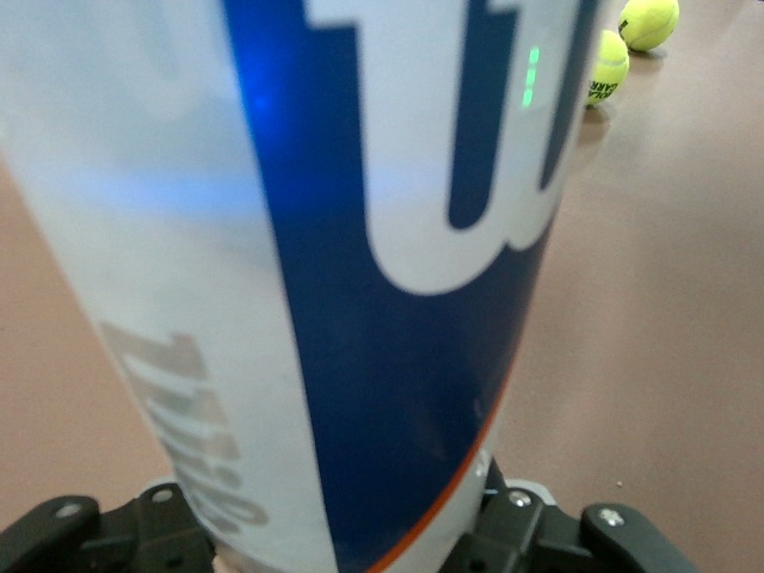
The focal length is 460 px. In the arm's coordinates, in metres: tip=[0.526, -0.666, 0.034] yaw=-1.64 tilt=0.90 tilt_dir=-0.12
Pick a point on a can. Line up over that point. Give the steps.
Can: at (358, 239)
Spot straight below the gripper: (357, 505)
Gap right in the image: about 0.002 m
Gap up in the image: about -0.026 m (measured in the arm's xy plane; from this camera angle, the point appears above the landing spot)
Image right, in the arm's axes = (cos(yaw), sin(yaw)) = (cos(-1.64), sin(-1.64)) = (-0.069, -0.998)
Image up, in the arm's axes = (-sin(yaw), cos(yaw)) = (0.998, -0.069)
Move = gap right * image right + gap up * image up = 0.002 * (-0.069, -0.998) + (-0.026) * (0.998, -0.069) = (-0.026, 0.000) m
New position = tip + move = (0.526, -0.666) + (-0.026, 0.000) = (0.500, -0.666) m
Distance to move = sqrt((-0.026)^2 + 0.000^2) = 0.026 m
Lined up before moving (within 0.02 m)? 0.026 >= 0.02, so no
